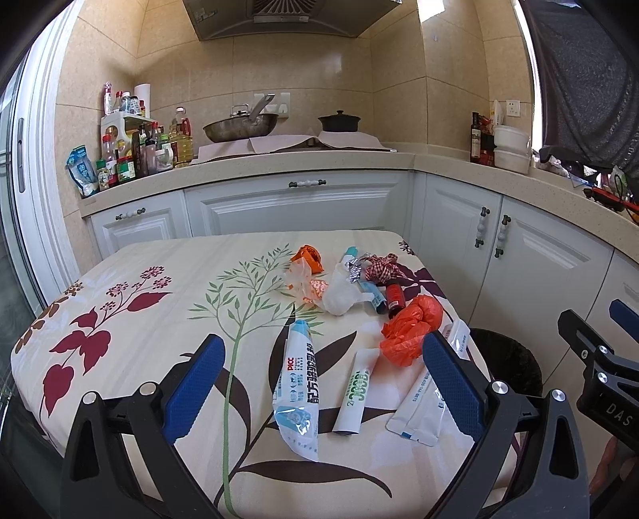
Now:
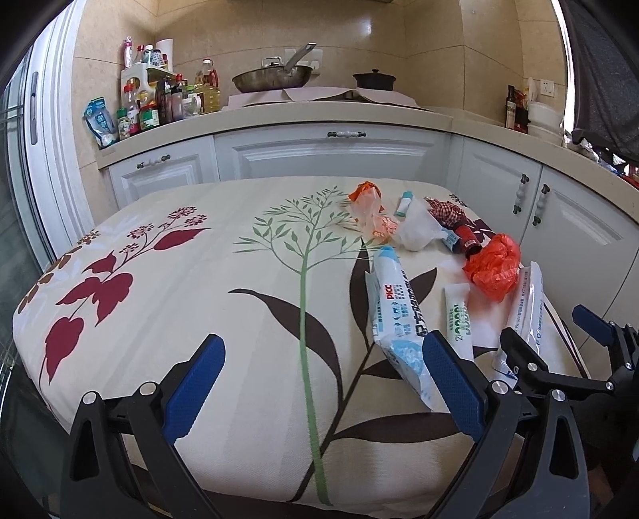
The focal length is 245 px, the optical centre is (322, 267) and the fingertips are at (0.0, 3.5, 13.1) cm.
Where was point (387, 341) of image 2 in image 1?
[279, 406]
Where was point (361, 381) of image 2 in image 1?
[264, 432]
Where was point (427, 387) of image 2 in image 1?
[310, 443]
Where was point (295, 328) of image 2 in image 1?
[223, 388]
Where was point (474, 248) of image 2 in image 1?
[396, 309]
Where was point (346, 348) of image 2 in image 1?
[257, 406]
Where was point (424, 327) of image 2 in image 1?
[315, 395]
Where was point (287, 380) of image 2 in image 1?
[213, 427]
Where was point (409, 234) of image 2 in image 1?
[331, 302]
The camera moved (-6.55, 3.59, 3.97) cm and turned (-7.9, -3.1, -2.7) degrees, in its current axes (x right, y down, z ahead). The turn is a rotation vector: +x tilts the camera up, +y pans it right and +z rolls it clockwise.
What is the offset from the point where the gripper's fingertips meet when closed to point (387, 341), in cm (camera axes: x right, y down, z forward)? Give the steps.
Match in image 1: (279, 406)
Lens distortion: too large to triangulate
Depth by eye ≈ 13.3 cm
Right of the camera ≈ 3.7 cm
Down from the camera ≈ 4.2 cm
From the fingertips = (right, down, depth) − fingertips = (3.7, 4.2, 13.3) − (0.0, 3.5, 13.1) = (3.7, 0.7, 0.2) cm
Is that point where the fingertips would close? maybe
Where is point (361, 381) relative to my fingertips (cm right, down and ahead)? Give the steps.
Match in image 1: (264, 432)
Lens distortion: too large to triangulate
Depth by eye ≈ 13.5 cm
Right of the camera ≈ 2.3 cm
Down from the camera ≈ 6.9 cm
From the fingertips = (right, down, depth) − fingertips = (2.3, 6.9, 13.5) − (0.0, 3.5, 13.1) = (2.3, 3.4, 0.4) cm
Is that point where the fingertips would close? no
